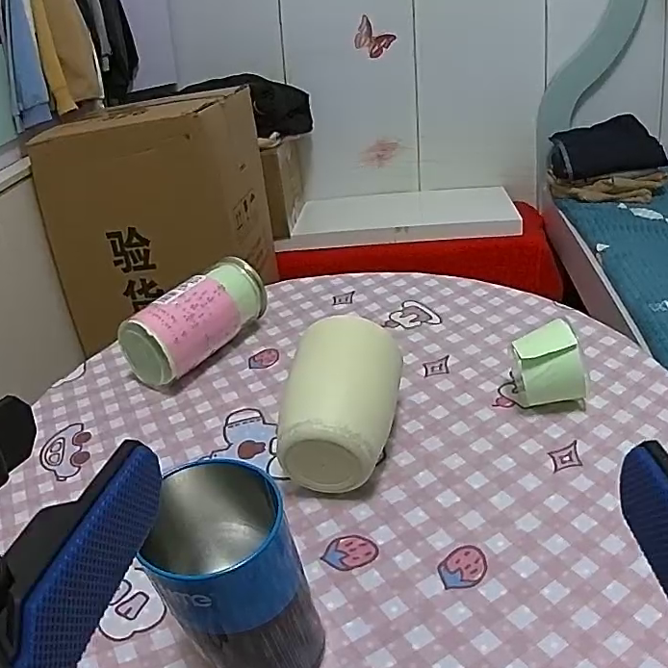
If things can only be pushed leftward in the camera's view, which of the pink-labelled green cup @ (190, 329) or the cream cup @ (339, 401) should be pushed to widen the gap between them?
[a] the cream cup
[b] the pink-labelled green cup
b
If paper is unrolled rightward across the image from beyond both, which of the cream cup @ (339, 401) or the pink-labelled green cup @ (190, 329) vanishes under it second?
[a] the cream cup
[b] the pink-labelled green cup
a
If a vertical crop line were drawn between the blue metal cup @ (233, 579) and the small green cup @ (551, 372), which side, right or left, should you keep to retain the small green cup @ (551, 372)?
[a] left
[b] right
b
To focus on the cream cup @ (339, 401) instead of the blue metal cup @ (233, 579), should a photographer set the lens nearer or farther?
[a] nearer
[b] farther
b
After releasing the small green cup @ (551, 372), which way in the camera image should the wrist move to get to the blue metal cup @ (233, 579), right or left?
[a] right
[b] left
b
